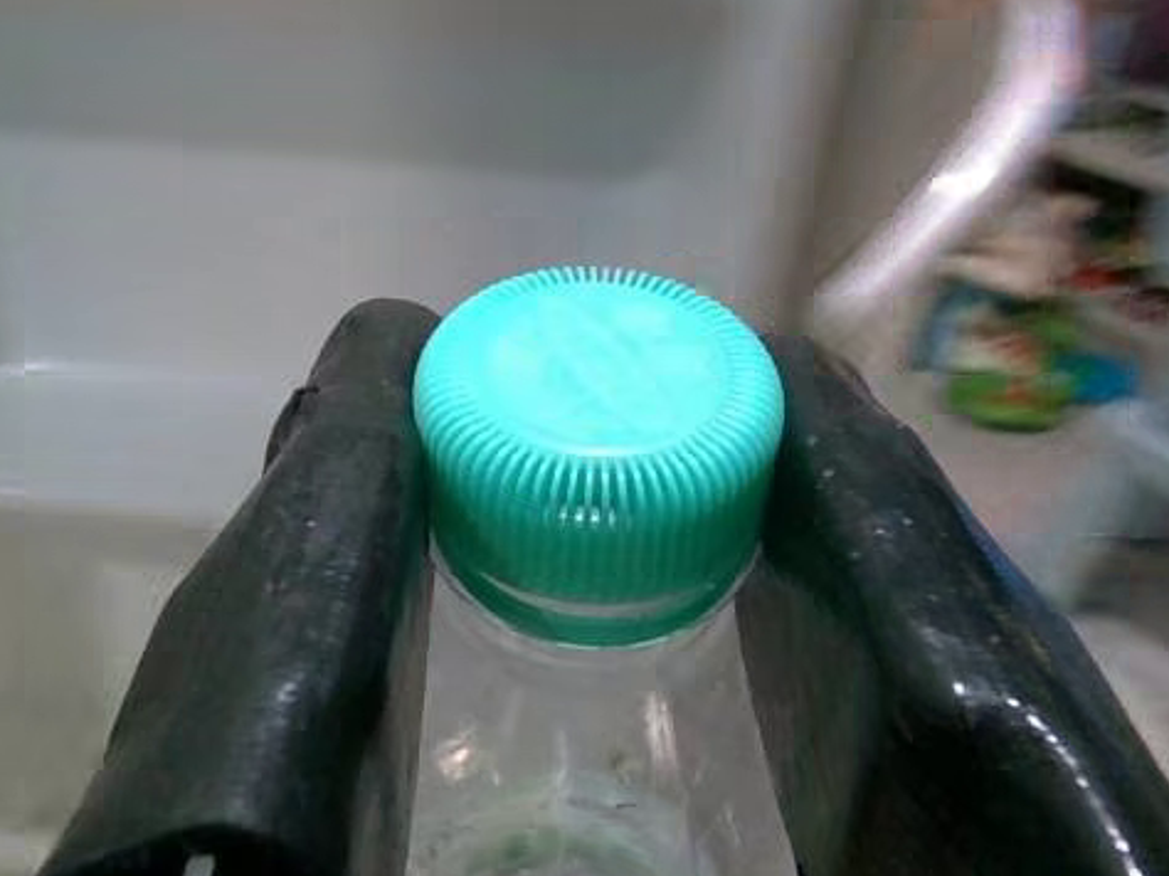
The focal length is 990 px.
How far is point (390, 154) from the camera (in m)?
0.341
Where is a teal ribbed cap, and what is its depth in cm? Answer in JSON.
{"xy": [600, 408], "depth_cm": 7.7}
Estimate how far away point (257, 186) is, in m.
0.352
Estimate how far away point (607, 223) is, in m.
0.348
